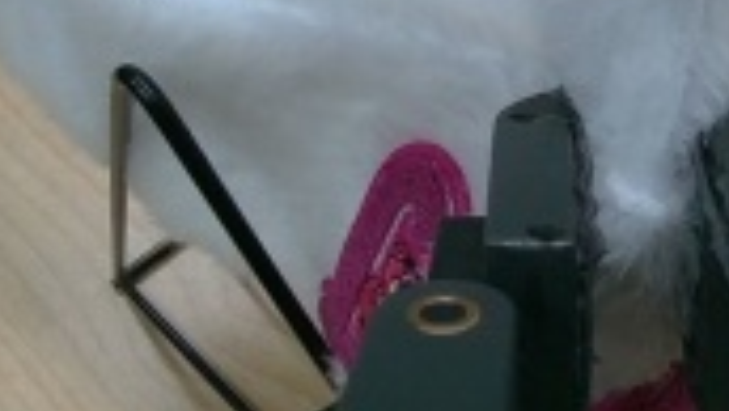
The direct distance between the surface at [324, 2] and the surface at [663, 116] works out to 2.2 inches.
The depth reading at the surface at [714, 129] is 3.5 inches.
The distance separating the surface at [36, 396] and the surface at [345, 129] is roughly 8.0 inches.
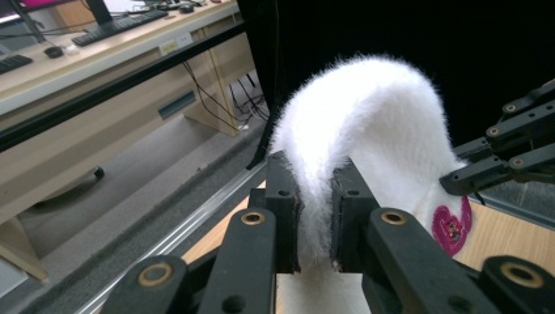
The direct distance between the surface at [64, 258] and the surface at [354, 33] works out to 63.0 inches.
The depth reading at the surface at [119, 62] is 44.8 inches.
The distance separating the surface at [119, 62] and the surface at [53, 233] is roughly 37.6 inches.
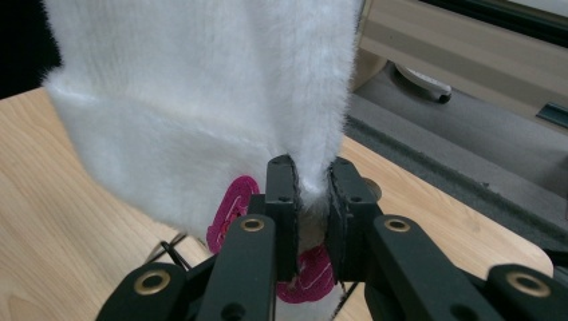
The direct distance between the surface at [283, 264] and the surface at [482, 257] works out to 16.0 inches.
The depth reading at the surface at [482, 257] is 14.8 inches.
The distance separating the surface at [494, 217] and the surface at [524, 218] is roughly 5.1 inches.
